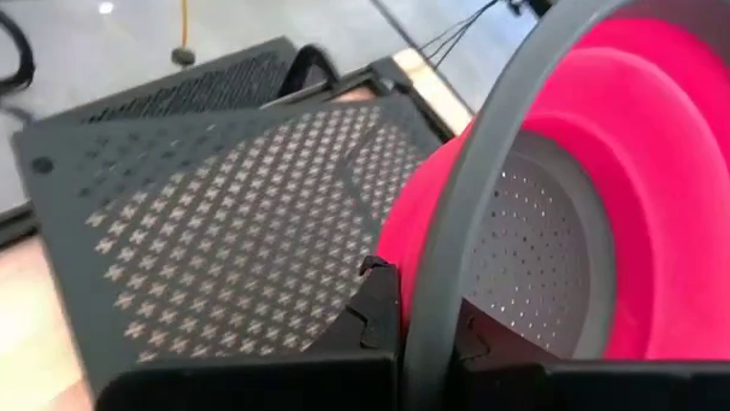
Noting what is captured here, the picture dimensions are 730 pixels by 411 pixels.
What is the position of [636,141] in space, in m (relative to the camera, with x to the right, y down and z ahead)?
(0.107, -0.025, 0.153)

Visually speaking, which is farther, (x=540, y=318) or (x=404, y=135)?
(x=404, y=135)

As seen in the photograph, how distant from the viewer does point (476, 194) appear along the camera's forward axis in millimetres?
69

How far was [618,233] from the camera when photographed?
6.66 inches

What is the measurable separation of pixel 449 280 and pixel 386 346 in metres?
0.016

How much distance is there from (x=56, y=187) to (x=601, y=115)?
25.9 centimetres

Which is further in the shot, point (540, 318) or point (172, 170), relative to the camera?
point (172, 170)

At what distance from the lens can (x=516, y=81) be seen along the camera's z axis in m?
0.073

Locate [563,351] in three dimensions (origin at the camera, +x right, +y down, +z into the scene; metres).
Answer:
(0.084, 0.062, 0.165)

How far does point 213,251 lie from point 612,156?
8.17 inches

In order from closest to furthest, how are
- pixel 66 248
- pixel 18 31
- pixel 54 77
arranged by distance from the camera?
pixel 66 248 → pixel 18 31 → pixel 54 77

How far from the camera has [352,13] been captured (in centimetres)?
231.4

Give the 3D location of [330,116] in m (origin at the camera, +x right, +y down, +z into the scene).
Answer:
(-0.029, -0.075, 0.329)

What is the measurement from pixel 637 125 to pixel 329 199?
193 mm

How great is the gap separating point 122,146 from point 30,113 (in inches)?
49.84

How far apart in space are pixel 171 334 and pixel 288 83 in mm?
436

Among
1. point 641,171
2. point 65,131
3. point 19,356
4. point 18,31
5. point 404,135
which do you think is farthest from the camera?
point 18,31

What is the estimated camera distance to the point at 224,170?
255 mm

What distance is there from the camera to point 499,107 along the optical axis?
0.236 ft

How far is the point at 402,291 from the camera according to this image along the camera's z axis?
86 millimetres

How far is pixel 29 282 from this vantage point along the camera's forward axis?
0.286 m

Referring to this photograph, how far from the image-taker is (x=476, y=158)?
0.231 ft

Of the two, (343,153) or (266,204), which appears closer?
(266,204)
